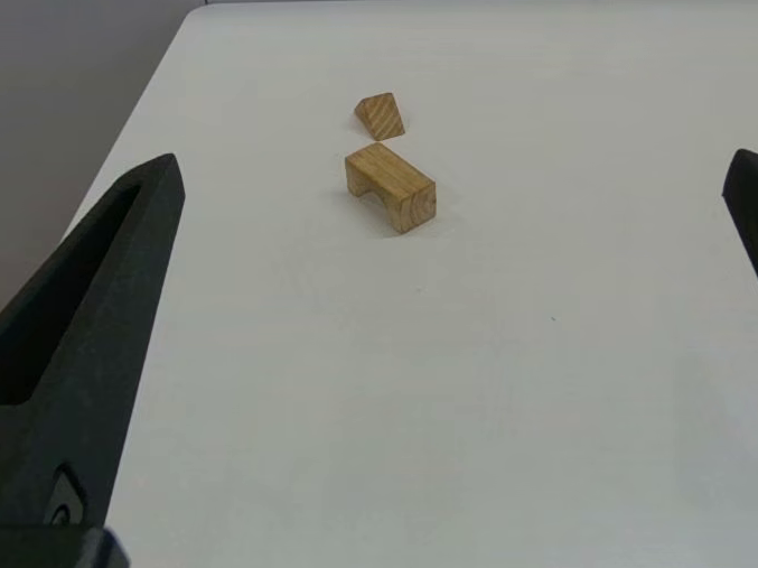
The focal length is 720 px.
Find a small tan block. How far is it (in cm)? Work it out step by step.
Pixel: (379, 171)
Endpoints: (352, 154), (429, 218)
Span in pixels = √((429 − 352)² + (218 − 154)²) = 100 px
Actual span ≈ 6.7 cm
Depth = focal length × actual span ÷ span in pixels = 720 × 6.7 ÷ 100 = 48.2 cm
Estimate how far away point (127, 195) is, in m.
0.11
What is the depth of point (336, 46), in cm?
65.7
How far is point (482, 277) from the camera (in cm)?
44.0
